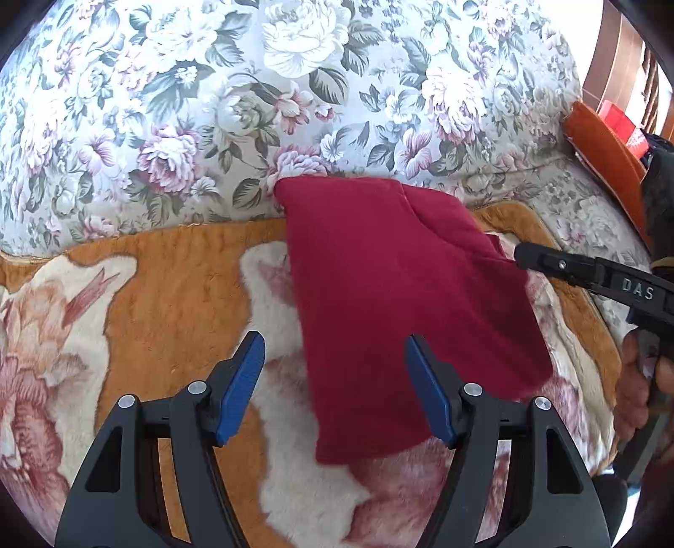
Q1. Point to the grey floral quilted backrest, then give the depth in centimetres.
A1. x=236, y=97, 21.6 cm

